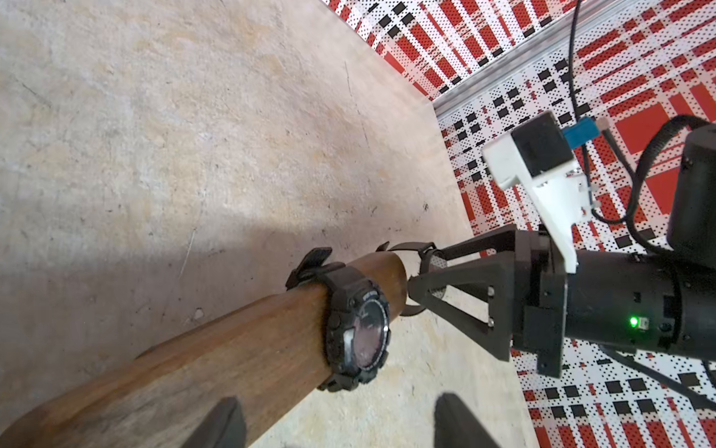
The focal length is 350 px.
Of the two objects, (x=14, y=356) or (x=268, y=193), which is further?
(x=268, y=193)

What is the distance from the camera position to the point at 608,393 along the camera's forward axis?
65.9 centimetres

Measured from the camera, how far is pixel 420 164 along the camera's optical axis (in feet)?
2.138

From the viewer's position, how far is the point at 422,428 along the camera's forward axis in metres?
0.381

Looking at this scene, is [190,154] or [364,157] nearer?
[190,154]

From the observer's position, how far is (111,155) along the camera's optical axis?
214 millimetres

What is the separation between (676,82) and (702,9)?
0.127 meters

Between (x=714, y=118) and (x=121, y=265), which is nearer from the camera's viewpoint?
(x=121, y=265)

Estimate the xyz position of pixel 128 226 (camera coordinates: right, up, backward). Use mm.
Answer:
(-144, -2, -208)

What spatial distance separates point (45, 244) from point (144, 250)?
4.9cm

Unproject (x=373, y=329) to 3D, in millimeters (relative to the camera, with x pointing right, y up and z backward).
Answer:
(8, -57, -205)

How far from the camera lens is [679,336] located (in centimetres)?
20.8

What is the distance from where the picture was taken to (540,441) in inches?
27.99

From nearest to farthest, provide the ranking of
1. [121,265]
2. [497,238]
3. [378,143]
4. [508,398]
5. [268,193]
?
[121,265], [497,238], [268,193], [378,143], [508,398]

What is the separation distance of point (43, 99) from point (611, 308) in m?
0.357

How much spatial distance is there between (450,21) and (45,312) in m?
0.778

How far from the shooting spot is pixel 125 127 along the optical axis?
0.226m

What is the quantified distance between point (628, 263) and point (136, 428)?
0.270 metres

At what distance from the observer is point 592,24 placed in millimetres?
747

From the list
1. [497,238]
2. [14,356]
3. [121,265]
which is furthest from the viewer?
[497,238]

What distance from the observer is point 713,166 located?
0.596 feet

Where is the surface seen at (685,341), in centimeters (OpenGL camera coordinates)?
(18.2, -6.1, -20.7)

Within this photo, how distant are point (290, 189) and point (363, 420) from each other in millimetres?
210
